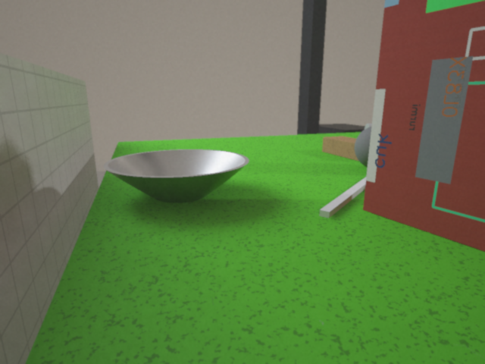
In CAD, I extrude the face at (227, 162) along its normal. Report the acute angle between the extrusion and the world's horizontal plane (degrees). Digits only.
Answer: 49
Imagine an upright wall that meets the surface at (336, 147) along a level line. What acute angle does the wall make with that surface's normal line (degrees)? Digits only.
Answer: 90
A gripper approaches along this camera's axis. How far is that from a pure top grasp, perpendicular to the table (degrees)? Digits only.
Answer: 75
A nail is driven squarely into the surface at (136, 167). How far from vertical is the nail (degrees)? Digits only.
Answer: 40
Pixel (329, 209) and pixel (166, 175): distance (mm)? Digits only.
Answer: 201
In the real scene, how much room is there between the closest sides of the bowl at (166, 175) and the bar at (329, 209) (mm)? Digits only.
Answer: 86
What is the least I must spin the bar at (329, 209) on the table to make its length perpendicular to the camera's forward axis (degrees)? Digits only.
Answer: 54
